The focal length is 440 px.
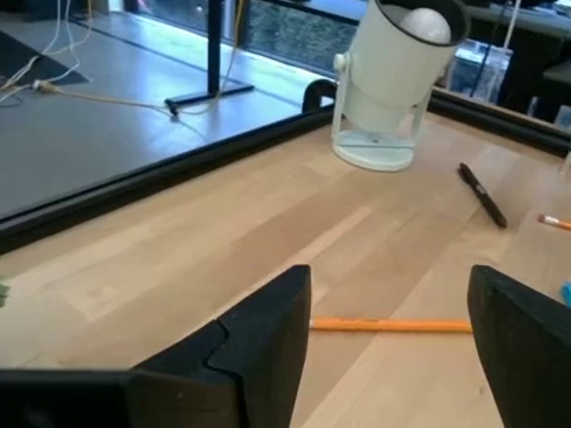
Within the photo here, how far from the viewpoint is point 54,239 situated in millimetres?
354

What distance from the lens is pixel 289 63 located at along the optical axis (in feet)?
12.807

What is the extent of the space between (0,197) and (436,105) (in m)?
1.838

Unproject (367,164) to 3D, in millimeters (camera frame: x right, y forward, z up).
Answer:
(99, 519, 59)

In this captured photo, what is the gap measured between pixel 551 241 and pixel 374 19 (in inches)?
11.40

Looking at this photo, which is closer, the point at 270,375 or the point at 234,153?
the point at 270,375

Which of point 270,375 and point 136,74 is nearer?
point 270,375

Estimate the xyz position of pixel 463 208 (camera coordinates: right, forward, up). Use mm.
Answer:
(195, 465, 6)

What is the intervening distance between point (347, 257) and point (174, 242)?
0.458ft

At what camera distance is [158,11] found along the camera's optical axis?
14.593 feet

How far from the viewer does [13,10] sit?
4046mm

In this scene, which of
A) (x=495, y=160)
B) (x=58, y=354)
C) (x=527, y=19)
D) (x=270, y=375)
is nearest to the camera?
(x=270, y=375)

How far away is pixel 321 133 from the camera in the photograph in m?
0.601

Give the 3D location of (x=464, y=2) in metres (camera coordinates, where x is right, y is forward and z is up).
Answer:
(0.433, 1.016, 0.513)

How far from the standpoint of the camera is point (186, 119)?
281.6 centimetres

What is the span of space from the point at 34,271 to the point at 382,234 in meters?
0.274

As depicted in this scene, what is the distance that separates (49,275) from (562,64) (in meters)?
1.102

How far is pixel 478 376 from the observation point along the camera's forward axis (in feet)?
0.900

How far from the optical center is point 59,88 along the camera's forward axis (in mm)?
2965

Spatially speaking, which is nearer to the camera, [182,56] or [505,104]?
[505,104]

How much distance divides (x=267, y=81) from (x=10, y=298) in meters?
3.556

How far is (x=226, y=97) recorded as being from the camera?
127.19 inches

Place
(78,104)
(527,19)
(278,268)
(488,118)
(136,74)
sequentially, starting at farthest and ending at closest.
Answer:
(136,74)
(78,104)
(527,19)
(488,118)
(278,268)
